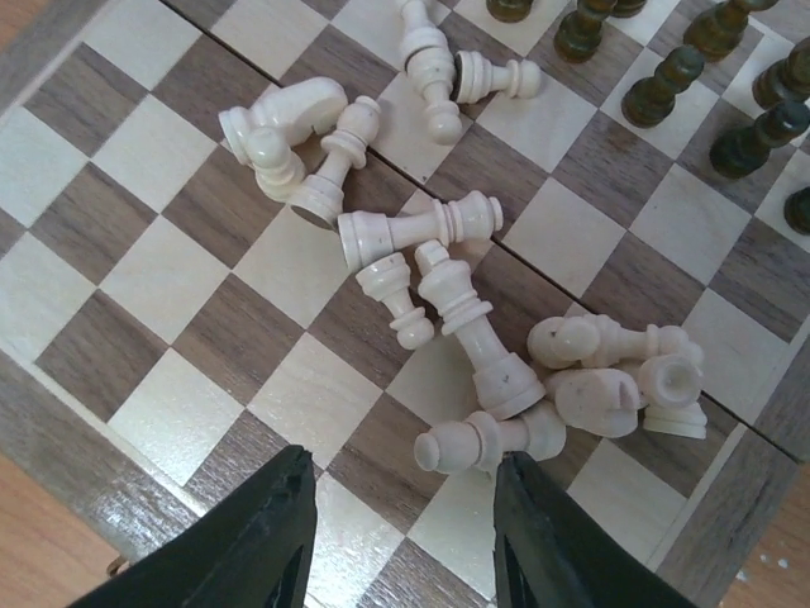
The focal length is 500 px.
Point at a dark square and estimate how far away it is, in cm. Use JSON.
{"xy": [99, 357], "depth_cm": 15.2}
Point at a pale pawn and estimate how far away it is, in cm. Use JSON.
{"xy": [384, 281], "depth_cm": 14.2}
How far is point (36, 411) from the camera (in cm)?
15.0
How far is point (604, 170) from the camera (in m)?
0.162
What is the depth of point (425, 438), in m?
0.126
